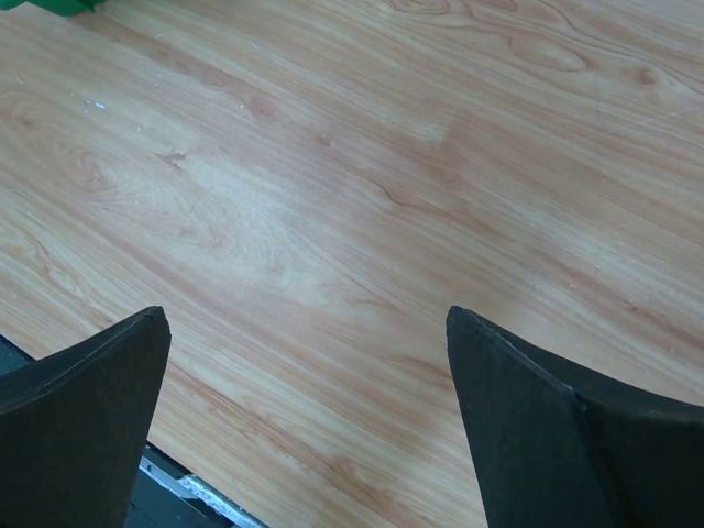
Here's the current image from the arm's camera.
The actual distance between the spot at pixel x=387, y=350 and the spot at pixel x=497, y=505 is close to 7.8 inches.
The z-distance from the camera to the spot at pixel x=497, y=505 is 4.4 inches.
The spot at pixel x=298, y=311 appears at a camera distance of 12.6 inches.
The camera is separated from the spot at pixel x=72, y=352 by 3.8 inches.
